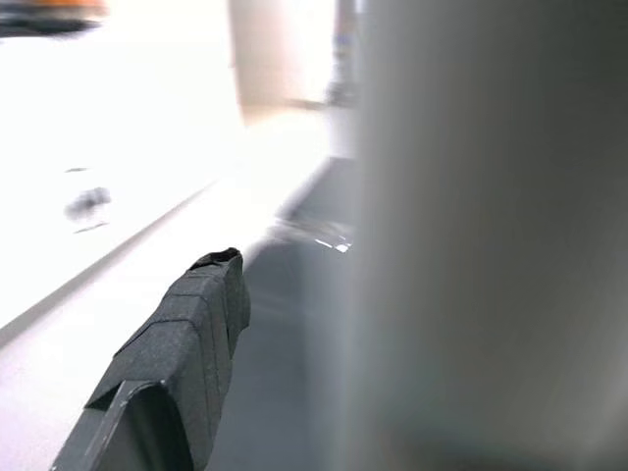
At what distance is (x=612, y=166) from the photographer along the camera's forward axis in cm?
8.4

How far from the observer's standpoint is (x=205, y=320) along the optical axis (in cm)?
7.4

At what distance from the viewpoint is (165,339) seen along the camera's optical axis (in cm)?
6.6

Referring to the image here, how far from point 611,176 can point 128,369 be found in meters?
0.10

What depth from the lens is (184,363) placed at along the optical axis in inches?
2.52

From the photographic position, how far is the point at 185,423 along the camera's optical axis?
6.4 cm

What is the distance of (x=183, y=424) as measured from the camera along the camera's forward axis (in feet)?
0.21

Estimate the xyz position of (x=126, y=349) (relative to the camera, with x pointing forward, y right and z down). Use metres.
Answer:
(0.065, -0.031, 0.020)

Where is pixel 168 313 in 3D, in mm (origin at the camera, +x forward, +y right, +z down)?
(72, -26, 16)

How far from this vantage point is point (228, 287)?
0.296 ft

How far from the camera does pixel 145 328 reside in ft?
0.23
